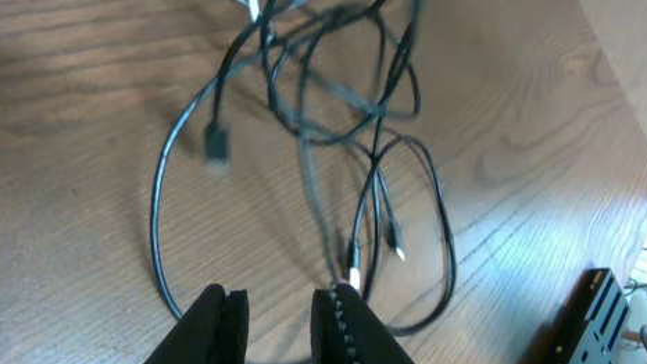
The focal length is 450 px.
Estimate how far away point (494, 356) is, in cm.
41.9
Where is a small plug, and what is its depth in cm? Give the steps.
Location: (214, 134)
Edge pixels: (215, 122), (218, 164)
Size in the image = √((218 − 215)² + (164 − 122)²) = 42 px
Actual size ≈ 3.0 cm
Distance from the camera = focal length × actual size ÷ size in the image = 450 × 3.0 ÷ 42 = 32.1 cm
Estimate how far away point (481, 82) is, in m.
0.525
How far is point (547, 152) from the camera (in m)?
0.569
